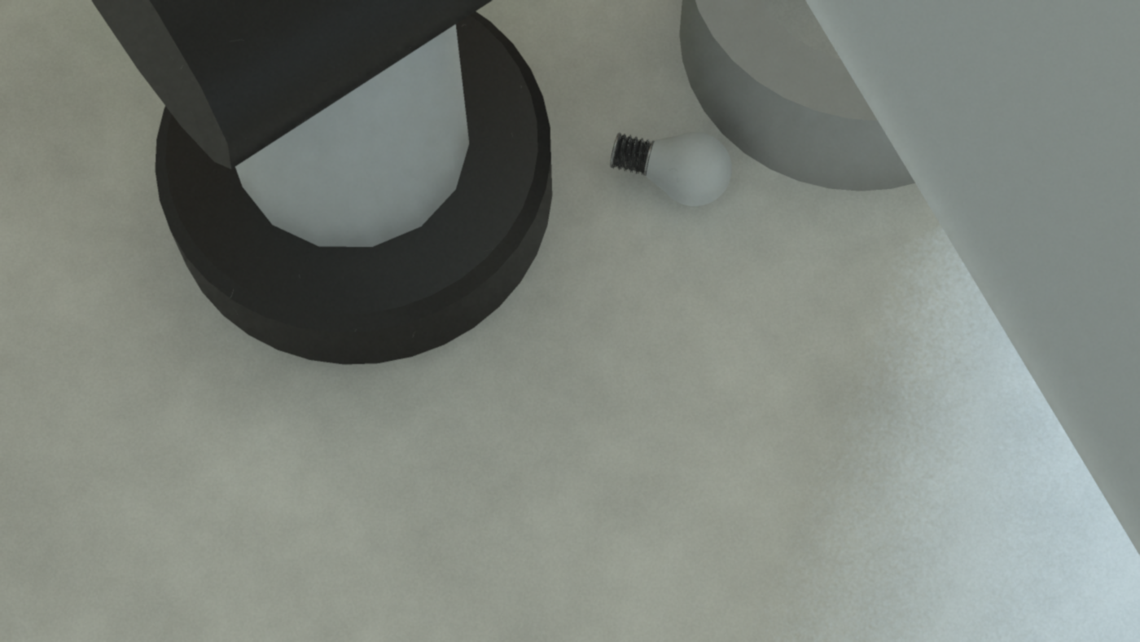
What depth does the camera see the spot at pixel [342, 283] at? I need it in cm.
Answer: 59
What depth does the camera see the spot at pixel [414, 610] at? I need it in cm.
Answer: 59
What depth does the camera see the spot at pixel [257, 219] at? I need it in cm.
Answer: 60
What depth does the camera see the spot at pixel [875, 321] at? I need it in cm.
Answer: 62
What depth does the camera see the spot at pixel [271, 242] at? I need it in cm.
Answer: 60
